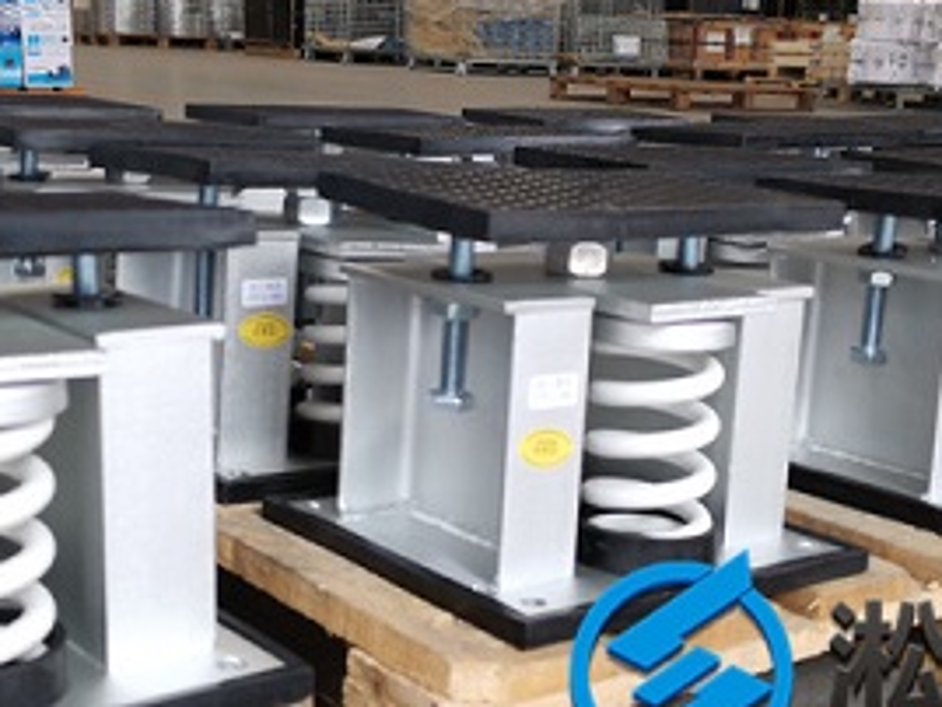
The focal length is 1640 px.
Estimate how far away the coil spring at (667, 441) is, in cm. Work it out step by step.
Edge pixels: (665, 323), (643, 563)
True size ~ 13.6 cm
Apparent size = sqrt((665 - 643)**2 + (563 - 323)**2) = 241 px
Distance = focal length * true size / apparent size = 1640 * 13.6 / 241 = 92.5 cm
